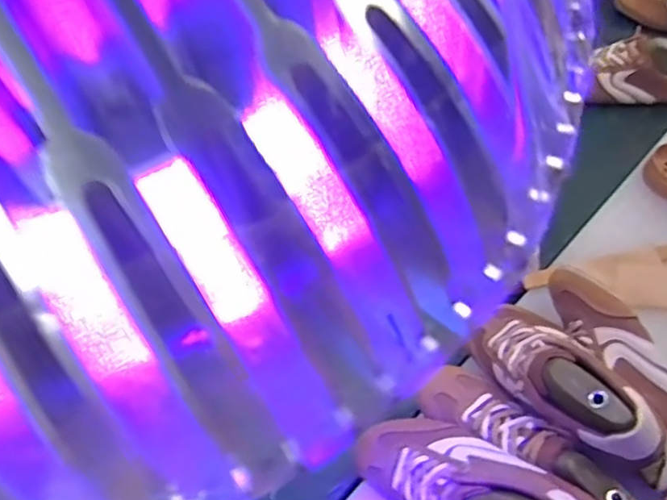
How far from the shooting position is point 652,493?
1.917 feet

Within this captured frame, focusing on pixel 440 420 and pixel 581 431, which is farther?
pixel 440 420

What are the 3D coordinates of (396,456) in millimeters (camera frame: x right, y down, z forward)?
(59, 193, 585)

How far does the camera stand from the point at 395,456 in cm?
58.5

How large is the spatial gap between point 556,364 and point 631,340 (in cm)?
12.2

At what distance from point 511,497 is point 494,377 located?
0.176 meters

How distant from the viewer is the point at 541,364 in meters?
0.563

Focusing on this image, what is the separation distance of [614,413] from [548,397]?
0.071 metres

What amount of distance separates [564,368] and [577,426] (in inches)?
2.28

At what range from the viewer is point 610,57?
1.000 meters

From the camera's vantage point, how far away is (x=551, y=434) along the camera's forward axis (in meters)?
0.574

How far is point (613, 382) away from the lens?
555mm

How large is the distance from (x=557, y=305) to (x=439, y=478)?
27.1 cm

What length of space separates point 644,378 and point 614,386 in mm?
71

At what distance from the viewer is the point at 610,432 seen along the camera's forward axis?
519 mm

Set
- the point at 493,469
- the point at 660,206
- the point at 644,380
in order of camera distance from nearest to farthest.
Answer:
1. the point at 493,469
2. the point at 644,380
3. the point at 660,206

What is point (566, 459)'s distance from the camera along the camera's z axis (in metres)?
0.543

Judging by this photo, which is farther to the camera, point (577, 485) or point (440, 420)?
point (440, 420)

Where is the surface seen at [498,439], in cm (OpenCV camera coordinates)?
(15.6, 18.0, 58.3)

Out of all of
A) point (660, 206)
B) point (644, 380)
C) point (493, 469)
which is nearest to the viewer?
point (493, 469)

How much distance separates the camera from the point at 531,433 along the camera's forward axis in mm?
573

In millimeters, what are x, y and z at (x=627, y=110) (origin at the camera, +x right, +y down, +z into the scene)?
(488, -232, 1018)

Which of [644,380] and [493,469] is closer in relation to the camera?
[493,469]
